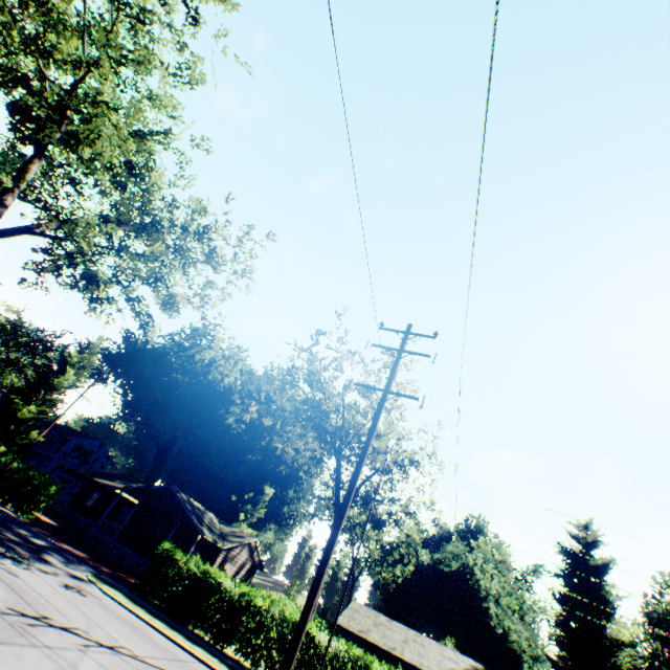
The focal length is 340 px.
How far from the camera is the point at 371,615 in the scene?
32031 millimetres

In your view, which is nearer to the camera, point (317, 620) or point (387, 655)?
point (387, 655)

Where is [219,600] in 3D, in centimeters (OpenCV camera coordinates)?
(-675, 1548, 1955)

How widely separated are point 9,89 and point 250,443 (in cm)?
5191

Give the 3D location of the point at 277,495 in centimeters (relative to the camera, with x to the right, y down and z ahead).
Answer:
(-1067, 3006, 6266)

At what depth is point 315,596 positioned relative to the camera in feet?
23.3

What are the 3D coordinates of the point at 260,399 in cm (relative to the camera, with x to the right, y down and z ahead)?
(-1357, 1168, 6075)

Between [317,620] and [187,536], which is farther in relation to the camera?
[317,620]

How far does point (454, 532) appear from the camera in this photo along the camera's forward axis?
3051 inches

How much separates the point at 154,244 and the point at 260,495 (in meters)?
50.0

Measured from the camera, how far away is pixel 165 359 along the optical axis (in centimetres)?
5700

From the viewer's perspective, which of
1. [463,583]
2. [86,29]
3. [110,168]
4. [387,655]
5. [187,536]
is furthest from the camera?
[463,583]

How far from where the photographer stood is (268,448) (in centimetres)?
5531

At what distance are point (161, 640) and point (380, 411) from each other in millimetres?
15335

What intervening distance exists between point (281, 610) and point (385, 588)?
51.8 metres

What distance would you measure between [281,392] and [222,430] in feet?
48.9

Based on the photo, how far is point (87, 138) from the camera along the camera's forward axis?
14.3 m

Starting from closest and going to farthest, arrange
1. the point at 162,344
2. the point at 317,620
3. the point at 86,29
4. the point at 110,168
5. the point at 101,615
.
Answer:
the point at 86,29 → the point at 101,615 → the point at 110,168 → the point at 317,620 → the point at 162,344

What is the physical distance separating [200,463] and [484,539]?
2440 inches

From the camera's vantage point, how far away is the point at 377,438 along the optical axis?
31.7m

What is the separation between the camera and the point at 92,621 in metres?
12.7

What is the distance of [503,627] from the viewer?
1758 inches
